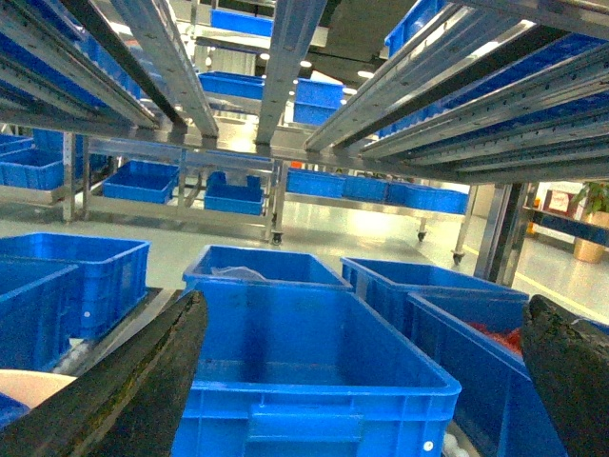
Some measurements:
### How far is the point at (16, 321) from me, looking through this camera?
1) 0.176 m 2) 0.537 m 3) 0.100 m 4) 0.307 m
2

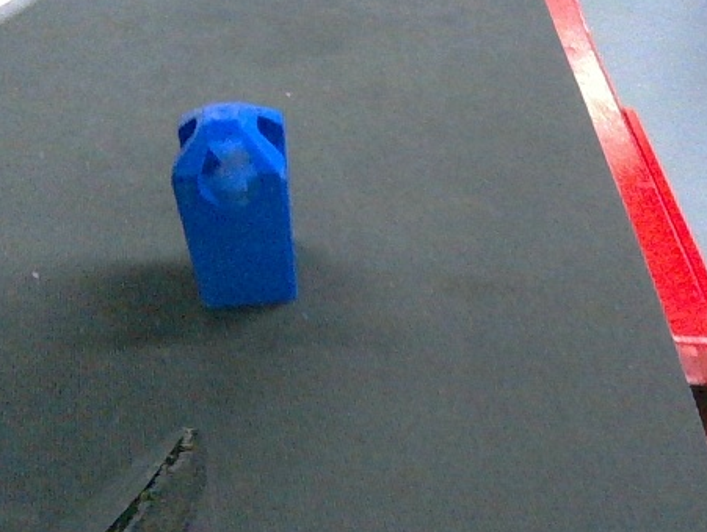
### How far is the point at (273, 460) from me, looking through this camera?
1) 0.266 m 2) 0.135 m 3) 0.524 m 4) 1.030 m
1

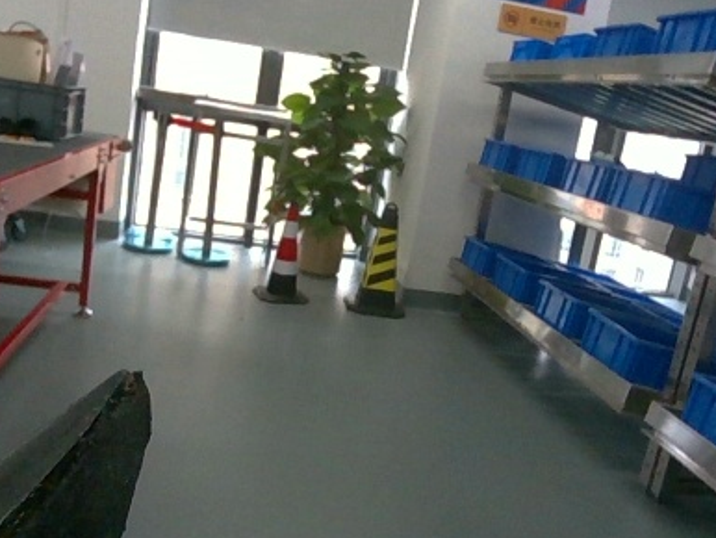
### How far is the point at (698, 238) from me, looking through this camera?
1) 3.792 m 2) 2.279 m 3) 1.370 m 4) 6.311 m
2

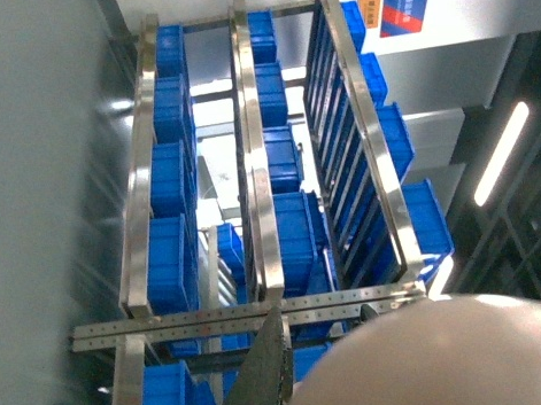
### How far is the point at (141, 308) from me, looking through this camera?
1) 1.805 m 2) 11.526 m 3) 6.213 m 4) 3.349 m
1

